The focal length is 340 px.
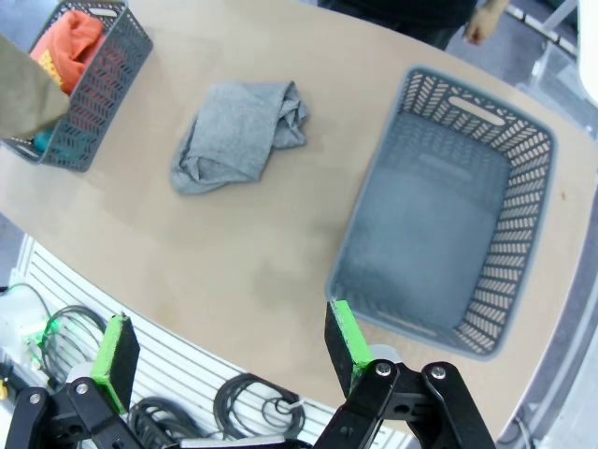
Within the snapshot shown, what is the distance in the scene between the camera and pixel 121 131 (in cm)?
52.7

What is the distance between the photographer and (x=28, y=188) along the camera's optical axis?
0.547 m

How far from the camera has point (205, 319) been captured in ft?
1.616

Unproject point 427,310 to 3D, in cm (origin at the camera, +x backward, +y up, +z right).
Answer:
(-45.3, -11.1, 18.4)

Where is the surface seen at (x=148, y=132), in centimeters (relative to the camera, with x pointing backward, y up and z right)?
(-52.0, 16.7, -25.2)

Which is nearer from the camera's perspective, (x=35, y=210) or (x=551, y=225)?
(x=551, y=225)

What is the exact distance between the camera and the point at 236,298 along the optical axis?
0.489 metres

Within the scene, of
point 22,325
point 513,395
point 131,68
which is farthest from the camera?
point 22,325

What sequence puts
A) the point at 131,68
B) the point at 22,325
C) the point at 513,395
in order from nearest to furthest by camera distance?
1. the point at 513,395
2. the point at 131,68
3. the point at 22,325

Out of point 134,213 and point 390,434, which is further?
point 390,434

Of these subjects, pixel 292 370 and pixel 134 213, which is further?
pixel 134 213

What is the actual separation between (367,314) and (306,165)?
233 mm

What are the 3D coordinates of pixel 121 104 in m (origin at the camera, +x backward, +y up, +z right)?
(-0.531, 0.231, -0.319)

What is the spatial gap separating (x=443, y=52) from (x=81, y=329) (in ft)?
3.050

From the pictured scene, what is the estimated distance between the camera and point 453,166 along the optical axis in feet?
1.508

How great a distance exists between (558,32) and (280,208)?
1984mm

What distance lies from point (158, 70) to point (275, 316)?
46.5cm

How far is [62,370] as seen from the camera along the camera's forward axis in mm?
646

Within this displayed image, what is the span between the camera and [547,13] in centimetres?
126.9

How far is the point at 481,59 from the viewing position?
51.39 inches

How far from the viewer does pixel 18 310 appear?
601 millimetres

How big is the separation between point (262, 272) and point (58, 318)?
1.891ft

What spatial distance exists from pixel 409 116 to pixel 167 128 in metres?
0.383
